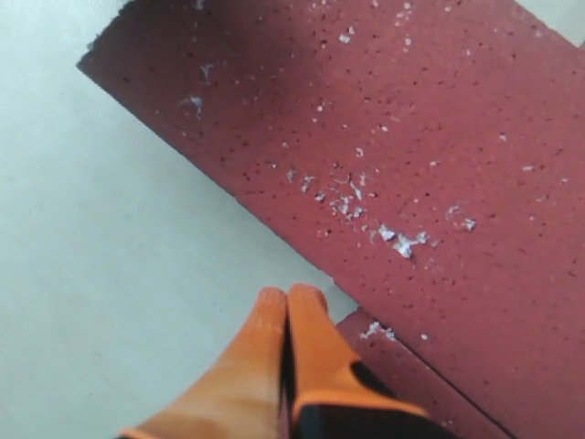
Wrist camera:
1. Tell me the distance between the front-row brick located at (403,385) and the middle-row brick located at (410,165). (Unit: centimetres) Answer in a sentence.
The 3D distance between the front-row brick located at (403,385) and the middle-row brick located at (410,165) comes to 7.9 cm.
2. please estimate depth for the spot at pixel (454,337)
(Unit: centimetres) Answer in a sentence.
Along the camera's viewing axis, the spot at pixel (454,337) is 16.3 cm out.
3. Let me know whether the spot at pixel (253,347) is farther from the camera than 4 cm.
Yes
4. Which lies at the greater depth: the spot at pixel (154,259) or the front-row brick located at (403,385)? Answer in a sentence.
Of the spot at pixel (154,259) and the front-row brick located at (403,385), the one sitting further away is the spot at pixel (154,259).
5. Depth comparison between the spot at pixel (393,353) and the spot at pixel (200,306): which is farther? Answer in a sentence.
Of the pair the spot at pixel (393,353) and the spot at pixel (200,306), the one farther out is the spot at pixel (200,306).
